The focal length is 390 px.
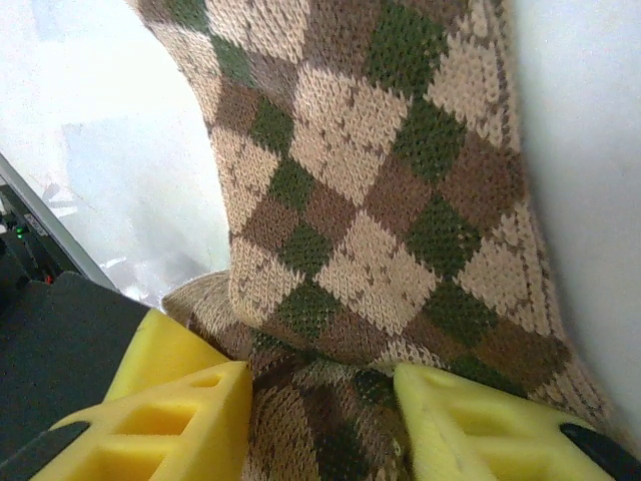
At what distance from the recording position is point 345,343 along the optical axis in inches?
3.69

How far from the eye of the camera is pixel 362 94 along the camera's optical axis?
74 millimetres

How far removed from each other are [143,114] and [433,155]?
12.5 centimetres

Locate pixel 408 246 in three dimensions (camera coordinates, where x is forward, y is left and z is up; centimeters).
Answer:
(7.8, -1.8, -0.1)

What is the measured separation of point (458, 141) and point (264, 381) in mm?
70

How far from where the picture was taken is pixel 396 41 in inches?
2.61

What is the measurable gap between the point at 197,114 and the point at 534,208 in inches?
4.02

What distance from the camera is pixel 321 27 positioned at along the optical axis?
7.3 cm

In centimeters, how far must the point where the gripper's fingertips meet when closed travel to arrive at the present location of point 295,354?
1.1

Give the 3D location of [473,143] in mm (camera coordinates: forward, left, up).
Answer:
(65, -26, 16)

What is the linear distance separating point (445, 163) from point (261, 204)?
0.048 meters

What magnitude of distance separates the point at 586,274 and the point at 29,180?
41.4 cm

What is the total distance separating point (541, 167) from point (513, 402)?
4.2 centimetres

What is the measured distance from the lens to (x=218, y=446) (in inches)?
2.68

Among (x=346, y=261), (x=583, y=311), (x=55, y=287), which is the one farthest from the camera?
(x=55, y=287)

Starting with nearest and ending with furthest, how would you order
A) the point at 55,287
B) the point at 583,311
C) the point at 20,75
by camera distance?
the point at 583,311, the point at 55,287, the point at 20,75

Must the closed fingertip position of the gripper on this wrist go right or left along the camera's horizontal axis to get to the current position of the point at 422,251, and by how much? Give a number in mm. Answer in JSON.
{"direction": "right", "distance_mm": 19}

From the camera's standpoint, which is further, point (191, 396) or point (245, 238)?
point (245, 238)

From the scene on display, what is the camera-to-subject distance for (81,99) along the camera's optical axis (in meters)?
0.191

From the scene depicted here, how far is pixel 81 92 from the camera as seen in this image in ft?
0.616

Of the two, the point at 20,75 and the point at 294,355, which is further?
the point at 20,75

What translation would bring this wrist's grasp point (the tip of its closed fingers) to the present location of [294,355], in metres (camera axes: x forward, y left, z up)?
(0.007, 0.007, 0.004)

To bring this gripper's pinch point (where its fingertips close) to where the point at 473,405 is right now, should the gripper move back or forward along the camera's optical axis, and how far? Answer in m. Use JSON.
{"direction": "back", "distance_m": 0.023}

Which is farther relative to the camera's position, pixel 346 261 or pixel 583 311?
pixel 346 261

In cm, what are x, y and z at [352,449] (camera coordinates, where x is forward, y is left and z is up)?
(8.0, -0.7, -4.3)

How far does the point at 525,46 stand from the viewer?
0.195 ft

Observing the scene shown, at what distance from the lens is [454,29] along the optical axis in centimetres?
6.1
